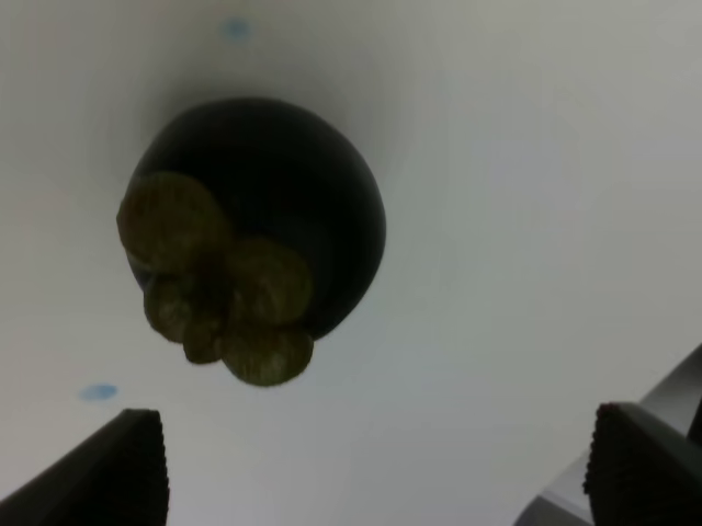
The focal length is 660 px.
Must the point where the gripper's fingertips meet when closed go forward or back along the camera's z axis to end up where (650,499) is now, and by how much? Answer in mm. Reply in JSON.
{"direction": "back", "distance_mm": 24}

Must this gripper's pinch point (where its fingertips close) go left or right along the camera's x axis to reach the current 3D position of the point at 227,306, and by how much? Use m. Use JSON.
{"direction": "left", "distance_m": 0.031}

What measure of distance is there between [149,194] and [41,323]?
3.65 inches

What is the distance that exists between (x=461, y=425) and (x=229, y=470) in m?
0.084

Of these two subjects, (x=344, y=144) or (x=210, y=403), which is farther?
(x=210, y=403)

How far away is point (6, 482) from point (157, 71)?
0.151 metres

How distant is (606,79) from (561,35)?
0.019m

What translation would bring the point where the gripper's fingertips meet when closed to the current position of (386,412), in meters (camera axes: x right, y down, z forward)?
(0.007, 0.021, 0.110)

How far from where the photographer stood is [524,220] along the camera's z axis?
203mm

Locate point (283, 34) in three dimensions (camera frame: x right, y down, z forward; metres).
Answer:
(-0.019, -0.059, 0.170)

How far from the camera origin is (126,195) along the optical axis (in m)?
0.138

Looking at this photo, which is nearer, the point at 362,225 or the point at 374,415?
the point at 362,225

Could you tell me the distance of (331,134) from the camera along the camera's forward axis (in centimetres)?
16.2

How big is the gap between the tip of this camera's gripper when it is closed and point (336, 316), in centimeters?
3.9

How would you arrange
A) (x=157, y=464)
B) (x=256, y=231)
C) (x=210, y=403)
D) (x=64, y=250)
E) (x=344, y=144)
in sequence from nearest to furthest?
(x=157, y=464), (x=256, y=231), (x=344, y=144), (x=64, y=250), (x=210, y=403)

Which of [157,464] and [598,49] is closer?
[157,464]

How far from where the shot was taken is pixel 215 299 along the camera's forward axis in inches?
5.54

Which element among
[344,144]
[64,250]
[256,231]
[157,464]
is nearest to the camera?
[157,464]

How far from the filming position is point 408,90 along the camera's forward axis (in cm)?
18.0

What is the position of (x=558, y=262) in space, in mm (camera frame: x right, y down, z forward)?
(64, -1, 212)

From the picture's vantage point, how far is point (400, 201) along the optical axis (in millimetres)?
196

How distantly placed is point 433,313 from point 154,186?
0.360 feet

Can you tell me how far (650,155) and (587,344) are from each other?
0.068 m

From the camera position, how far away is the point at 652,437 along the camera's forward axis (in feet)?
0.336

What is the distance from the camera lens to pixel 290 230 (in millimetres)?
142

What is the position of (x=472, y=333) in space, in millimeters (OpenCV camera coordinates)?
(38, 23, 222)

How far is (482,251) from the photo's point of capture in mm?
207
